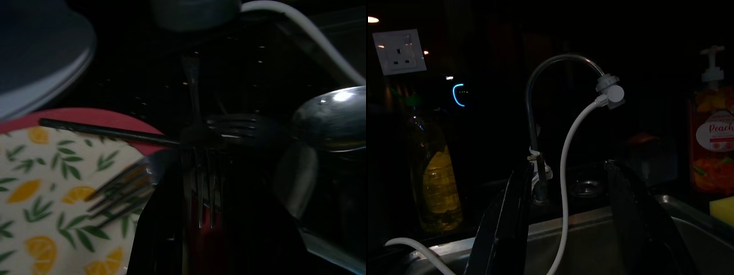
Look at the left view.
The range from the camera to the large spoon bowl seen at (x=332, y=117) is 0.138 m.
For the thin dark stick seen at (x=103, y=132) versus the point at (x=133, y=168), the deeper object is the thin dark stick seen at (x=103, y=132).
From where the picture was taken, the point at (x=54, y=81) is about 0.194 m away.
